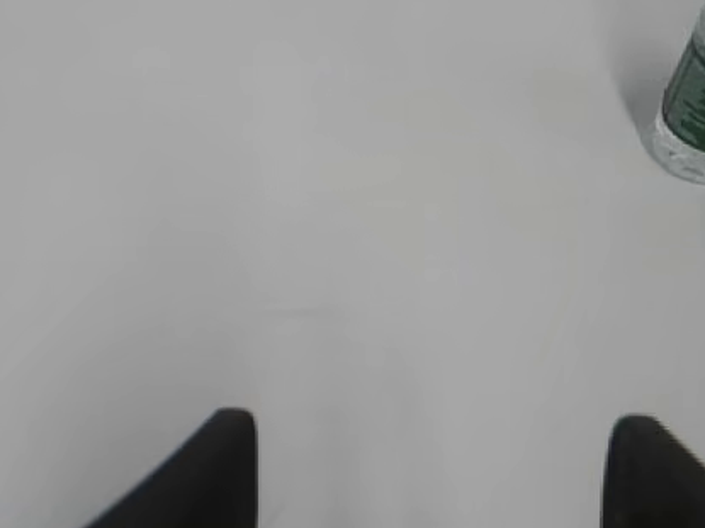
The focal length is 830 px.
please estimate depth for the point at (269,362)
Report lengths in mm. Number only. 384
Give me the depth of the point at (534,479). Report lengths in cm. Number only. 35.2
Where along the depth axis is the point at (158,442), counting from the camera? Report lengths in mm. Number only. 361
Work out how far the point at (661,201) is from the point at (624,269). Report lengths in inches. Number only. 2.3
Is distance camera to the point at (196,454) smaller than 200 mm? yes
